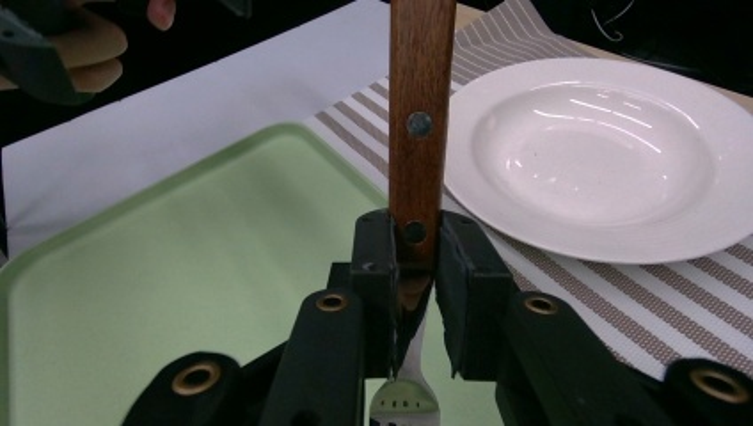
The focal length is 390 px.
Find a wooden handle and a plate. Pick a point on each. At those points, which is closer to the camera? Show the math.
Wooden handle: at (421, 22), depth ≈ 7.4 cm
Plate: at (599, 148), depth ≈ 29.2 cm
Depths: 7.4 < 29.2
Closer to the camera: wooden handle
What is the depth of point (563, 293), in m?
0.228
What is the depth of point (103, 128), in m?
0.429
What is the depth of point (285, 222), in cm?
29.3
